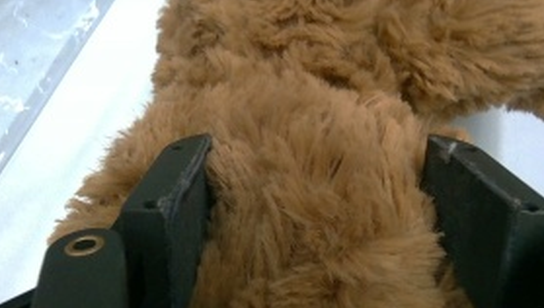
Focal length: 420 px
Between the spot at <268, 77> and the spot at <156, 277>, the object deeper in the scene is the spot at <268, 77>.
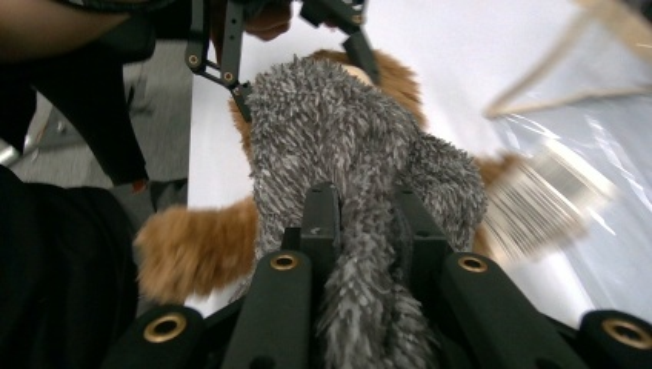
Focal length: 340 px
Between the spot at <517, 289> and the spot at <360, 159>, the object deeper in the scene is the spot at <360, 159>.
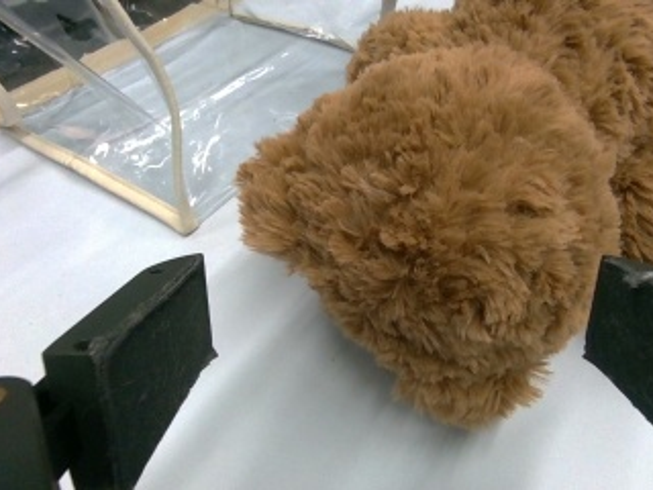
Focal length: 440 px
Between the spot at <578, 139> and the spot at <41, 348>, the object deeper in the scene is the spot at <41, 348>.
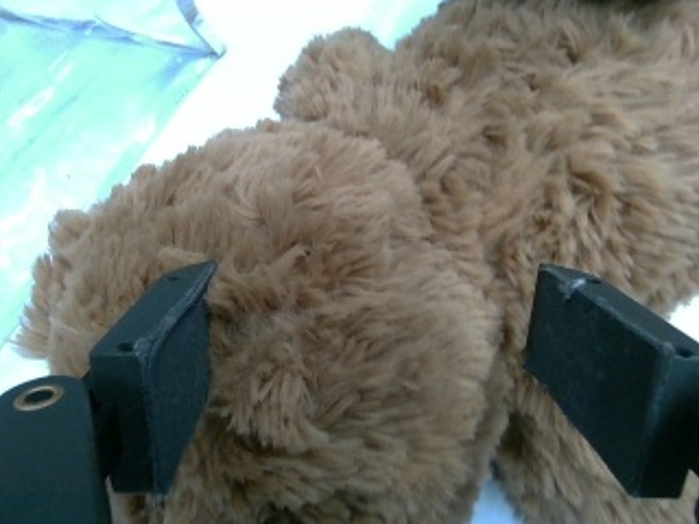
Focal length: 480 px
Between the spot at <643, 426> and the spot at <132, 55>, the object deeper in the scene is the spot at <132, 55>.
